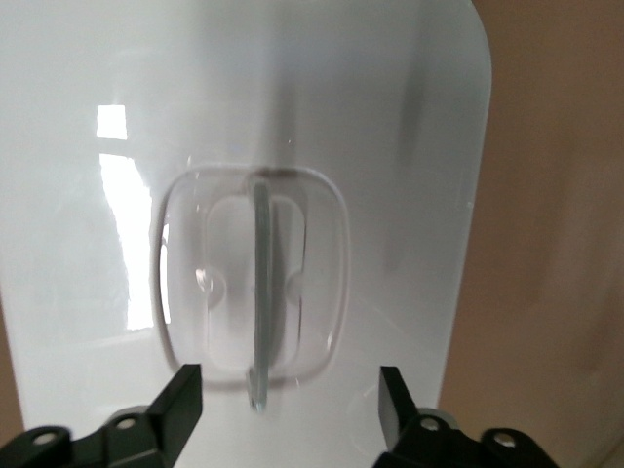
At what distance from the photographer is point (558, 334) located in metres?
0.438

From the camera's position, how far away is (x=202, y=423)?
9.07 inches

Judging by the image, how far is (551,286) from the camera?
41.5 cm

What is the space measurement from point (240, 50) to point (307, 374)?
0.616ft

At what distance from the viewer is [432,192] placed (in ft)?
0.731

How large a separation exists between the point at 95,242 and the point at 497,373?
0.436 metres

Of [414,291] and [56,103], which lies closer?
[56,103]

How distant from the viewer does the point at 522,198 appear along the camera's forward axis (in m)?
0.375

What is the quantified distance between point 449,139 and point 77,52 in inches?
7.60

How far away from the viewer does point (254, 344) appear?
224 mm

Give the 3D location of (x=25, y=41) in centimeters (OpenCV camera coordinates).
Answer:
(-12.6, -8.6, 16.3)

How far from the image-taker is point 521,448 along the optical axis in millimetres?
98

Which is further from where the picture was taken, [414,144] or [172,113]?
[414,144]

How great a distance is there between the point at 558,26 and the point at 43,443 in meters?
0.434

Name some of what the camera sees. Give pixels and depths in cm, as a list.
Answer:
- lid (126, 195): 19.0 cm

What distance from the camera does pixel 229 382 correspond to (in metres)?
0.225

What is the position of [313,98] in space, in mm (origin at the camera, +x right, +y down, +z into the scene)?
(-1, -72, 195)
